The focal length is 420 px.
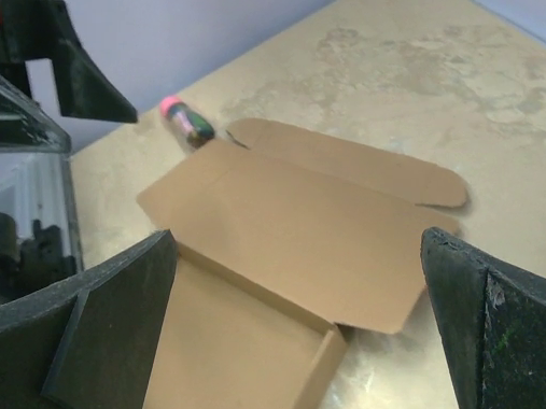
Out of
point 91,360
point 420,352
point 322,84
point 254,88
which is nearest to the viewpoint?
point 91,360

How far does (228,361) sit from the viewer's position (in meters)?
0.469

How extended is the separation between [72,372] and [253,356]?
1.300ft

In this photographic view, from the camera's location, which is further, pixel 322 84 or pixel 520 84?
pixel 322 84

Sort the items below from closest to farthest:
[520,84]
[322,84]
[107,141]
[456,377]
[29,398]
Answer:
1. [29,398]
2. [456,377]
3. [520,84]
4. [322,84]
5. [107,141]

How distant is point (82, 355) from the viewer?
0.299ft

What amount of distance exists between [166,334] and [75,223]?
27.0cm

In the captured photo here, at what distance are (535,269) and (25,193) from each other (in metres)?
0.776

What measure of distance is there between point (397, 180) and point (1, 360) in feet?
1.597

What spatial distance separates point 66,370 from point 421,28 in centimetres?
68.5

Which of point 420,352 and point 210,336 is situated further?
point 210,336

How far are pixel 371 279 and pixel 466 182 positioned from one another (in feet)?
0.572

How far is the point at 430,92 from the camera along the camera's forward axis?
56.3cm

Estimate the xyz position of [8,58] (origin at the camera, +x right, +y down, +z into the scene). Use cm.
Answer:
(-20.9, -11.5, 34.0)

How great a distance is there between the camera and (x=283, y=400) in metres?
0.426

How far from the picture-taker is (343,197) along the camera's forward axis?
52.2 centimetres

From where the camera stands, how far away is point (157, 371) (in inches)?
19.39

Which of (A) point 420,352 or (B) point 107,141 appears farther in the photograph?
(B) point 107,141

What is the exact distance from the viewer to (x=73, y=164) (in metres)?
0.756

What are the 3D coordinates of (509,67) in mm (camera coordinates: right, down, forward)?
(316, -183, 538)

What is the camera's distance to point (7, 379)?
69 mm

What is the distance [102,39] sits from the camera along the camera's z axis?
67.6 cm

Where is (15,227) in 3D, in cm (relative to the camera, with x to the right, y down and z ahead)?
(-32.9, 2.9, 55.6)
